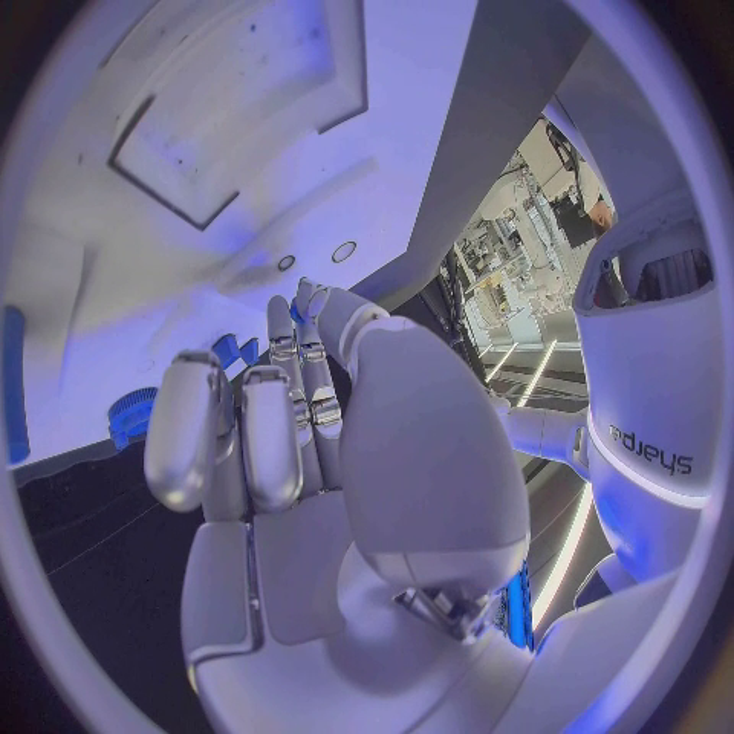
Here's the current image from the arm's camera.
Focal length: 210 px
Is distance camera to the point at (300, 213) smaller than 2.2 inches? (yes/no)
no

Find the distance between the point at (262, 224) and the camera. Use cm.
It's roughly 8.8 centimetres from the lens.

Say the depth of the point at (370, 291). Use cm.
I'd say 33.3 centimetres.

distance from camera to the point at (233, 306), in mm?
127 millimetres, roughly.

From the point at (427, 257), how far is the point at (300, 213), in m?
The distance is about 0.306 metres.

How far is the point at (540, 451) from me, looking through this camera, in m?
That's 0.340 metres.

